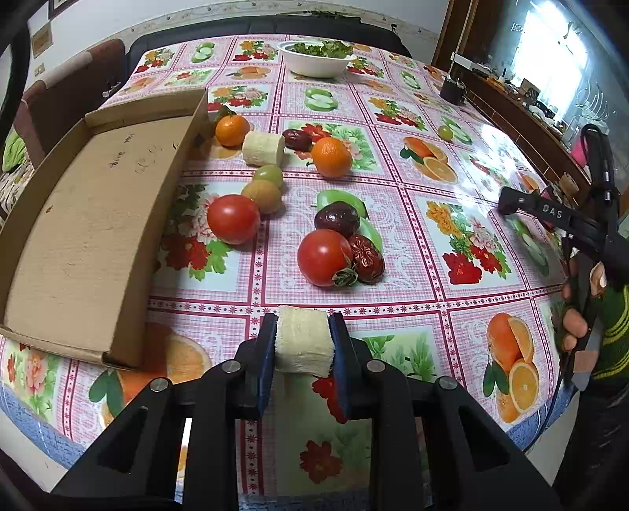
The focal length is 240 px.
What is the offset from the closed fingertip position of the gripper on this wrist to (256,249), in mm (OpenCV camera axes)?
(-30, -40, 26)

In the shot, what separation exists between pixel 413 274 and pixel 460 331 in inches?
2.12

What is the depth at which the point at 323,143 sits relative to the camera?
0.18 metres

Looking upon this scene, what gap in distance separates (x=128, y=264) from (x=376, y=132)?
0.29 meters

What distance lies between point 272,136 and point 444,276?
0.18 meters

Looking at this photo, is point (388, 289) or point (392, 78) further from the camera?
point (392, 78)

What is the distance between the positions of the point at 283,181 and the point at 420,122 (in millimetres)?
276

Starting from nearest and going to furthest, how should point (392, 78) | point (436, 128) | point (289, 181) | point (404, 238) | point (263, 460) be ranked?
1. point (263, 460)
2. point (404, 238)
3. point (289, 181)
4. point (436, 128)
5. point (392, 78)

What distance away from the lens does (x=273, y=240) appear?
0.534 feet

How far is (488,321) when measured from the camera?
0.14m

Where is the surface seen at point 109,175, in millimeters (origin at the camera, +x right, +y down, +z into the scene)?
(-196, -84, 177)

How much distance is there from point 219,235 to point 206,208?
44 mm

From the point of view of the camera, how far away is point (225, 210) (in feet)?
0.45

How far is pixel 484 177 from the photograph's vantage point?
25.2 cm

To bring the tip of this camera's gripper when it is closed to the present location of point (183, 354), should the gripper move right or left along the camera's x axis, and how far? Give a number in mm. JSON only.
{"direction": "left", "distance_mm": 65}

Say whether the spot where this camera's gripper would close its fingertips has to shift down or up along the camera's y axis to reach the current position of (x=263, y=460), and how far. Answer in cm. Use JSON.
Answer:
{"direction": "down", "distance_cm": 6.2}

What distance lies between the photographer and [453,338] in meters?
0.13

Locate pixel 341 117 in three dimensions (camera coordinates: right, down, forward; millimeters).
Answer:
(50, -179, 271)

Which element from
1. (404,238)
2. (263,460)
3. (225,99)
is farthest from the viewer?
(225,99)

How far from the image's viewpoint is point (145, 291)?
0.12 m

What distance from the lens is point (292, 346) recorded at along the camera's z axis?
0.10m

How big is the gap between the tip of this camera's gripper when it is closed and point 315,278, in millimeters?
25

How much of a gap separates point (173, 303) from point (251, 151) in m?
0.14

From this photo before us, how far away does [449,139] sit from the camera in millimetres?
283

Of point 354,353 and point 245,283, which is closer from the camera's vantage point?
point 354,353

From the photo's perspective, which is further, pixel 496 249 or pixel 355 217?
pixel 496 249

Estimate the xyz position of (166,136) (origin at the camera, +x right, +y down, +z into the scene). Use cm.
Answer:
(-15.2, -13.6, 21.6)
